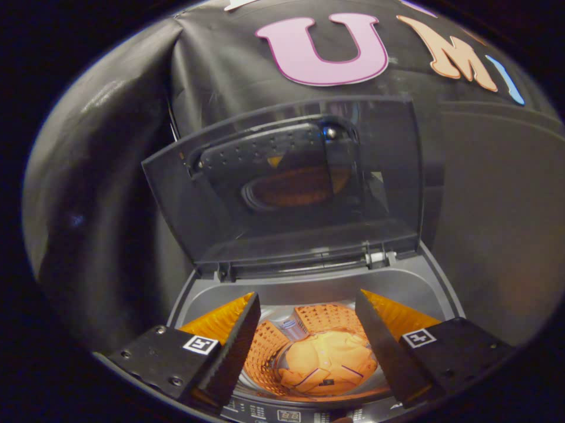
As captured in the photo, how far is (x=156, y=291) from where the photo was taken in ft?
1.017

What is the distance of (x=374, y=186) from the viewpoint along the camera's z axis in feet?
0.628

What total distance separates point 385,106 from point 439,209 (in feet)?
1.480

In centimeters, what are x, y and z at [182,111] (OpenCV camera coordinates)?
(-23.1, -25.2, 33.1)

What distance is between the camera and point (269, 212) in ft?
0.747

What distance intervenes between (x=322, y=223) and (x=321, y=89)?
343 millimetres

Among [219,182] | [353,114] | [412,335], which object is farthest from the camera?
[219,182]

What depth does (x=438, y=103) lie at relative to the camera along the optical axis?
0.268 meters

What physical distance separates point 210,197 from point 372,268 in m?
0.227

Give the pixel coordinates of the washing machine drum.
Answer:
(272, 346)

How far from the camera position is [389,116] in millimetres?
151

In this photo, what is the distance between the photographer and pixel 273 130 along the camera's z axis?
6.92 inches

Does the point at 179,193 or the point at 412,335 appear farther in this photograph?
the point at 179,193

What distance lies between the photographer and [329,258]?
0.248 m

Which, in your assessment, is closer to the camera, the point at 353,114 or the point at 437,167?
the point at 353,114

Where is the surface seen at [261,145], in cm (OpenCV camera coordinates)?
(-2.3, -7.5, 18.3)

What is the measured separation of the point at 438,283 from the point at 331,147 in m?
0.207

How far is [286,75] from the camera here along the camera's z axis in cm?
32.7
